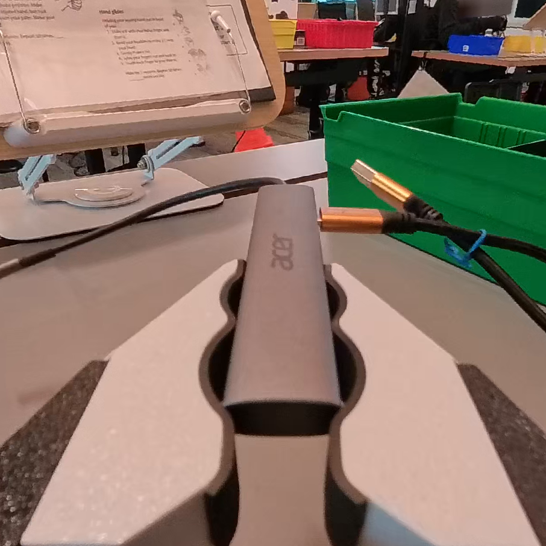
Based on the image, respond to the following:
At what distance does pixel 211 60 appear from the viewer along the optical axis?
0.472m

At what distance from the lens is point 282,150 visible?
77.1 centimetres

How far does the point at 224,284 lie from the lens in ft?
0.396

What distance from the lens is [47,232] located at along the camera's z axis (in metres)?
0.455

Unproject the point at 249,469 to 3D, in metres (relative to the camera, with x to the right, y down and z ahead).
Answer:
(-0.010, 0.091, 0.216)

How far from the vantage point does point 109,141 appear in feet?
1.370

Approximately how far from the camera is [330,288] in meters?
0.123

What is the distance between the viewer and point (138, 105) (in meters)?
0.421

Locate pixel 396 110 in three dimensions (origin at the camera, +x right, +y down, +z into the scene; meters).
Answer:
(0.136, -0.174, 0.547)

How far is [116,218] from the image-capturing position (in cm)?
49.0

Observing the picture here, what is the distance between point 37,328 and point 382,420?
0.971ft

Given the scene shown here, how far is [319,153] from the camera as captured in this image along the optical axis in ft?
2.470

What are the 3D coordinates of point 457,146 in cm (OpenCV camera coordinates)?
(13.8, -9.2, 36.9)
